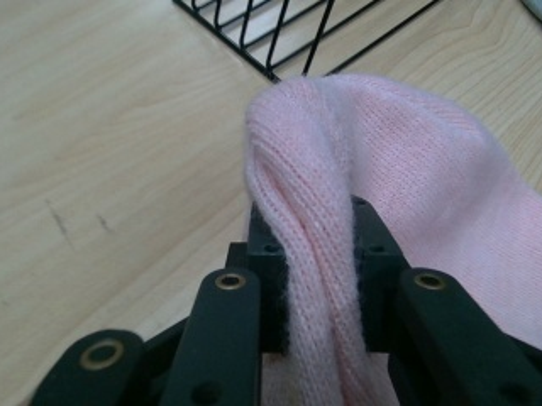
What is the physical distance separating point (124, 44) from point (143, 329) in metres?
0.220

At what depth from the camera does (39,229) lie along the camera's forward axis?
0.216 meters

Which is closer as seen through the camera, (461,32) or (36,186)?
(36,186)

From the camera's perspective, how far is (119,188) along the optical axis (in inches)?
8.88

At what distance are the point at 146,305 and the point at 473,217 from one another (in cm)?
16.9

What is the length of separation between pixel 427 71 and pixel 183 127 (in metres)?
0.171

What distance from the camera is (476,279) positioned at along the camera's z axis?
17.2cm

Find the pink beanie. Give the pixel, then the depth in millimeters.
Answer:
[420,185], 148 millimeters

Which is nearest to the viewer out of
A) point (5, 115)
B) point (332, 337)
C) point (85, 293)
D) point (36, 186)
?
point (332, 337)

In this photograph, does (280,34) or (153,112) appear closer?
(153,112)

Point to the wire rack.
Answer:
(293, 32)

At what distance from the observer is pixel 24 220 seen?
22.0 centimetres

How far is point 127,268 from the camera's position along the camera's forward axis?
201 millimetres

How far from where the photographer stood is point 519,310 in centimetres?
16.8

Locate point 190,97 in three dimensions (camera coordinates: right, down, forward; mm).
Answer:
(-56, -74, 257)

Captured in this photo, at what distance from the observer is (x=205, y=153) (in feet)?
0.765

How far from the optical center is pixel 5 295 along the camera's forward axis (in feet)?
0.651

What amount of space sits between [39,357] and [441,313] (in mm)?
196

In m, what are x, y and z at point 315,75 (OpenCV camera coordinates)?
(0.032, -0.090, 0.259)
